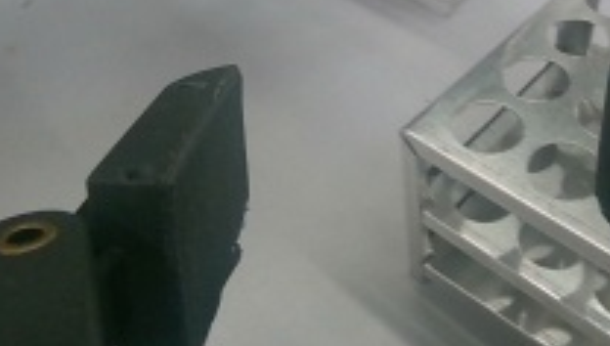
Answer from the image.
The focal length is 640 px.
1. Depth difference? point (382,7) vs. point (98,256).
246 mm
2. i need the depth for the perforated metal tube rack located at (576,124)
160 mm
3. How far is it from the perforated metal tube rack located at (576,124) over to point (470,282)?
67 mm
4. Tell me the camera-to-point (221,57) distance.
313 mm
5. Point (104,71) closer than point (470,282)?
Nope
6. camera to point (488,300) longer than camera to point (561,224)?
Yep
